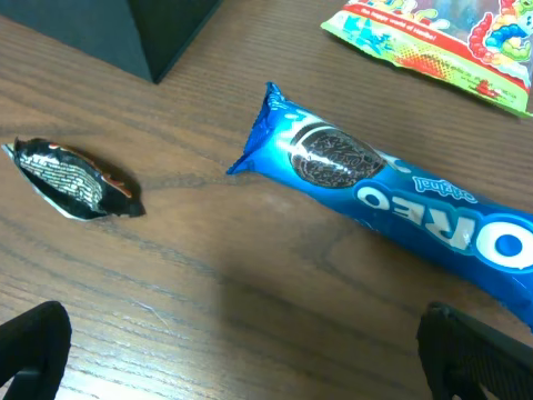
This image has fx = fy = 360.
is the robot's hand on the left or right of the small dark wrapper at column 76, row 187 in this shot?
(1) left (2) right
(2)
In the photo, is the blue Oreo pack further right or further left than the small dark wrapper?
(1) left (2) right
(2)
